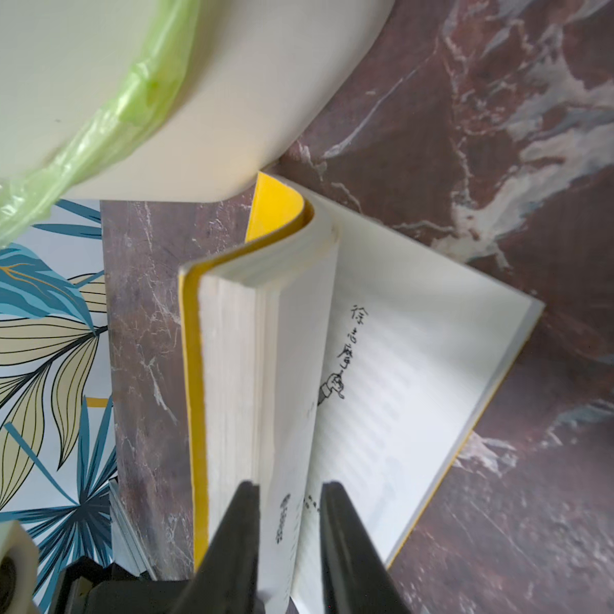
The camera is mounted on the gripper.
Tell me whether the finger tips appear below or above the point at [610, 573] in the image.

Above

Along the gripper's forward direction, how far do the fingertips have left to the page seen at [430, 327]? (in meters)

About 0.053 m

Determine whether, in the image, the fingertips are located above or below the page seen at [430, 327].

Below

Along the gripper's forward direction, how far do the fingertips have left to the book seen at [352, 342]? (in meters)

About 0.076 m

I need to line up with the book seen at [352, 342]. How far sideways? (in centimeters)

3.0 cm right

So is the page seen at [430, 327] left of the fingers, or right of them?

Right

